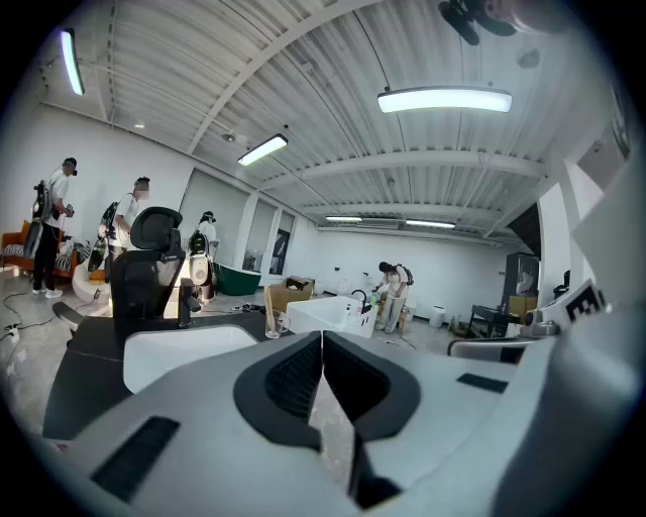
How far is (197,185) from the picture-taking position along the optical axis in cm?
256.1

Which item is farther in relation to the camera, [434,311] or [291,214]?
[291,214]

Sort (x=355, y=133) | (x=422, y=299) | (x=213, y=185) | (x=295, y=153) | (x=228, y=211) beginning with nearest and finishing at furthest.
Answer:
(x=355, y=133) → (x=295, y=153) → (x=213, y=185) → (x=228, y=211) → (x=422, y=299)

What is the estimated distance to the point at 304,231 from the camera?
5.71 meters

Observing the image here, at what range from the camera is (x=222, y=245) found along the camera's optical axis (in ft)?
10.86

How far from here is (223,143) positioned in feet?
7.13

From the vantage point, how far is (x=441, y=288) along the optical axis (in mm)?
3829

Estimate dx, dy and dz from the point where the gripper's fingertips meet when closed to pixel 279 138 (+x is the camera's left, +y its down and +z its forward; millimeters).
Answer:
(588, -1606, 1538)

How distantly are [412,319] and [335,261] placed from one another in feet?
10.52

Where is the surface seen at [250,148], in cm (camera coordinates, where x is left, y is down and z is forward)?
(136.0, -203.8, 233.3)

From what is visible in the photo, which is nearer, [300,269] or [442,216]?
[442,216]

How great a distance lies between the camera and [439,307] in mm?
3748

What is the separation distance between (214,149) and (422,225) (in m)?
5.82

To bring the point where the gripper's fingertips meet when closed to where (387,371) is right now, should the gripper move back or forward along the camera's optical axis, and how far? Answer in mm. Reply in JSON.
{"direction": "back", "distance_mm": 59}

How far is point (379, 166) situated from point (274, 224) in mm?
3480

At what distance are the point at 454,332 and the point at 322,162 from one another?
16.222 ft

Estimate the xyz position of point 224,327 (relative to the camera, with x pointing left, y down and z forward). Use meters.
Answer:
(0.411, 0.291, 0.535)

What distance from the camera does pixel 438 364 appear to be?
4.7cm

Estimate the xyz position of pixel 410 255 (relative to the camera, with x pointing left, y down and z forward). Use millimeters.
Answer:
(-2703, -54, 4374)

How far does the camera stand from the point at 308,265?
5.88 meters

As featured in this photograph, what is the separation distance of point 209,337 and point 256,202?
4.12 m

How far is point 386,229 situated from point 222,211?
15.118 ft

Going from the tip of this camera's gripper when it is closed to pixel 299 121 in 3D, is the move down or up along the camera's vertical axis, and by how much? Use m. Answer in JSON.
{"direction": "up", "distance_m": 1.932}

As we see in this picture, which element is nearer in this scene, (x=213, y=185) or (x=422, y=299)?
(x=213, y=185)

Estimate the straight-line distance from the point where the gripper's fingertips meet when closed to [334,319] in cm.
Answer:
227.5

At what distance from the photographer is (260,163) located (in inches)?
110.69

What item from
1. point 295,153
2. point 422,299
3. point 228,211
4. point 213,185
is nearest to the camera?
point 295,153
